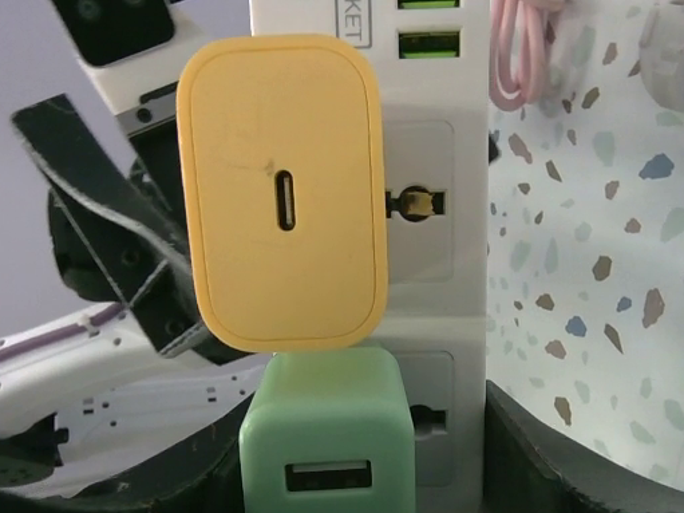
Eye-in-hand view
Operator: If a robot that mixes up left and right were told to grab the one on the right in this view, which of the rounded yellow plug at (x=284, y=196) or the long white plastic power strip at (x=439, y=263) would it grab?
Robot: the rounded yellow plug
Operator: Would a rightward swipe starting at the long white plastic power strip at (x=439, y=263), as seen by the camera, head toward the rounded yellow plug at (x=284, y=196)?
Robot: no
